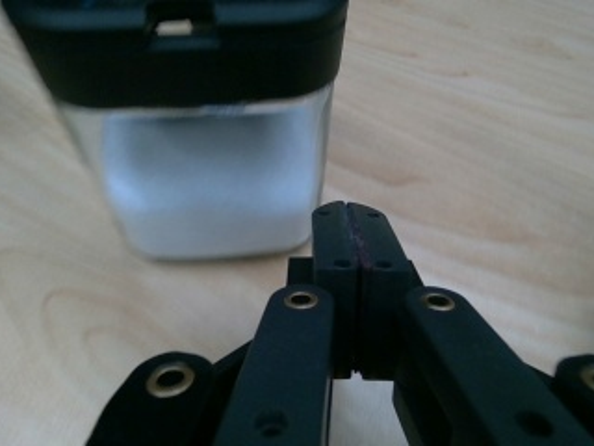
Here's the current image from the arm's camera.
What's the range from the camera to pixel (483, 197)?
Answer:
0.169 metres
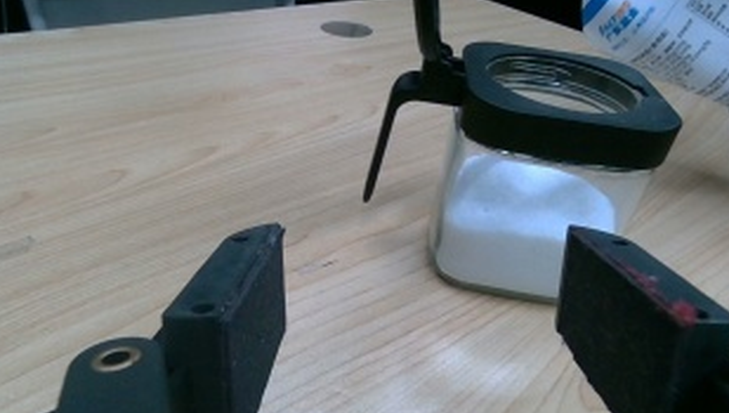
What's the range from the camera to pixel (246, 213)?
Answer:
0.243 metres
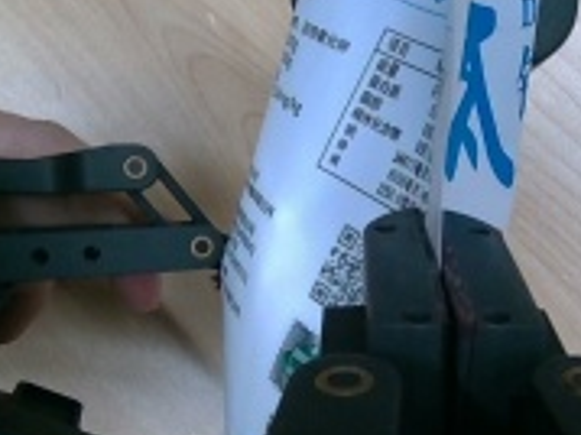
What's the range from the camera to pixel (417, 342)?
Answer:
0.078 metres
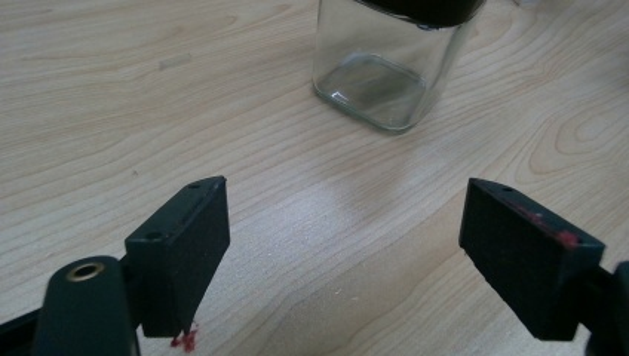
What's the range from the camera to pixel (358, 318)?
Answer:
0.126 metres
